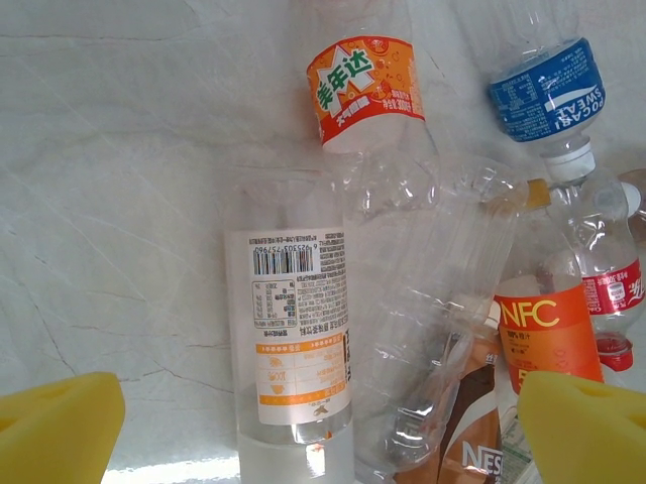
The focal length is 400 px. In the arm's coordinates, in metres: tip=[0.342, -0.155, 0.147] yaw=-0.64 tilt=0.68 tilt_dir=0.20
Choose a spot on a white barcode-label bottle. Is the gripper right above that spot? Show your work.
White barcode-label bottle: at (286, 261)
Spot straight below the gripper: (201, 319)
Error right in the image: about 0.022 m
Error up in the image: about 0.030 m
Image right, in the arm's axes = (cos(yaw), sin(yaw)) = (cos(-0.64), sin(-0.64)) = (0.802, -0.597)
Image up, in the arm's axes = (-sin(yaw), cos(yaw)) = (0.597, 0.802)
Move = error right * image right + error up * image up = 0.022 * (0.802, -0.597) + 0.030 * (0.597, 0.802) = (0.036, 0.011) m
Goal = tip + move = (0.342, -0.155) + (0.036, 0.011) = (0.378, -0.144) m
Distance to move = sqrt(0.036^2 + 0.011^2) = 0.038 m
Lined up (within 0.02 m)? 0.038 >= 0.02, so no
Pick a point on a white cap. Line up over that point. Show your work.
White cap: at (572, 165)
Spot straight below the gripper: (201, 319)
Error right in the image: about 0.246 m
Error up in the image: about 0.095 m
Image right, in the arm's axes = (cos(yaw), sin(yaw)) = (cos(-0.64), sin(-0.64)) = (0.802, -0.597)
Image up, in the arm's axes = (-sin(yaw), cos(yaw)) = (0.597, 0.802)
Move = error right * image right + error up * image up = 0.246 * (0.802, -0.597) + 0.095 * (0.597, 0.802) = (0.254, -0.071) m
Goal = tip + move = (0.342, -0.155) + (0.254, -0.071) = (0.596, -0.226) m
Distance to move = sqrt(0.254^2 + (-0.071)^2) = 0.264 m
Lined up already (within 0.02 m)? 0.264 >= 0.02, so no
